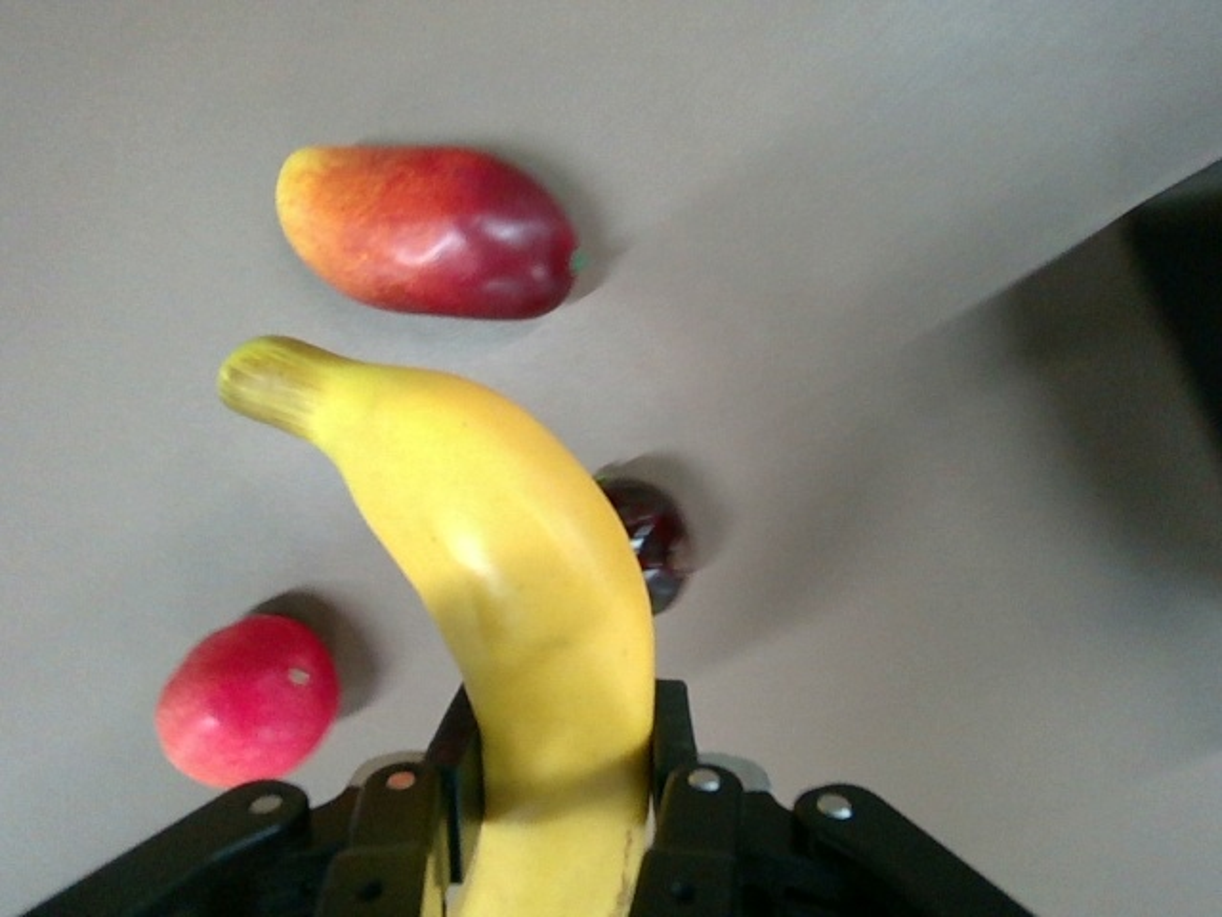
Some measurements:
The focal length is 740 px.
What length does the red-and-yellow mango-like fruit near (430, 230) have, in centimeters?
Approx. 11.7 cm.
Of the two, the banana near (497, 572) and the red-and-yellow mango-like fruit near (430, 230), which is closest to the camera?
The banana.
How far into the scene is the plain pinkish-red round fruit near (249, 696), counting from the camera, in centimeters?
Approx. 32.8 cm.
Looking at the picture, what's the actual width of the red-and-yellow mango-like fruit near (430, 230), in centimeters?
Approx. 6.2 cm.
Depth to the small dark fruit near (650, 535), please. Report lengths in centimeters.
Approx. 30.5 cm.
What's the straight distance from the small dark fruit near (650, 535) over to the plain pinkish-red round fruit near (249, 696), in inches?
Approx. 7.6 in.
